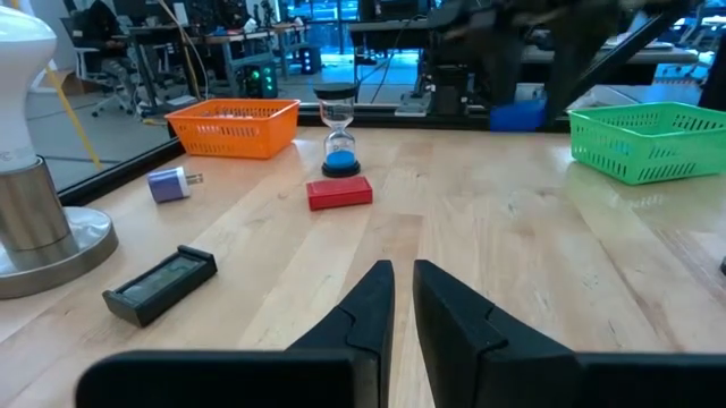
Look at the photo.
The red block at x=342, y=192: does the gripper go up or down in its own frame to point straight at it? Down
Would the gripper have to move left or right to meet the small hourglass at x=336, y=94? Left
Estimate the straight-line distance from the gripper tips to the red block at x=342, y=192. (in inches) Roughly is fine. 10 in
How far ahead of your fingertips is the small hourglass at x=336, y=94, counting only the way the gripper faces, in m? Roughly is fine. 0.30 m
